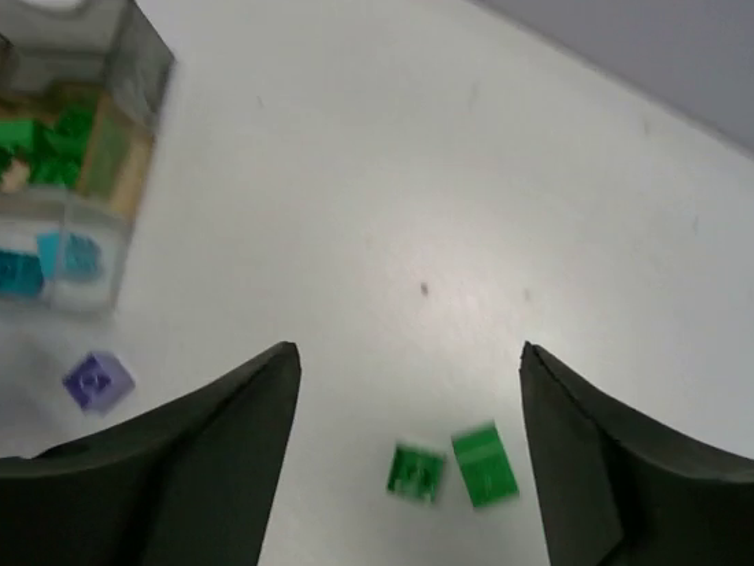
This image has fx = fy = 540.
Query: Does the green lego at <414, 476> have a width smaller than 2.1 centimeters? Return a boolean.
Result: false
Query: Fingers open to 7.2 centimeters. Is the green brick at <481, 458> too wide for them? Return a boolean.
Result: false
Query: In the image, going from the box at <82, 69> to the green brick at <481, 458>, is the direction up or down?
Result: down
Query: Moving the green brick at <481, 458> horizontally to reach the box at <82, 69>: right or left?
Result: left
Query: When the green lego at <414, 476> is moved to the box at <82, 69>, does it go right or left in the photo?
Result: left
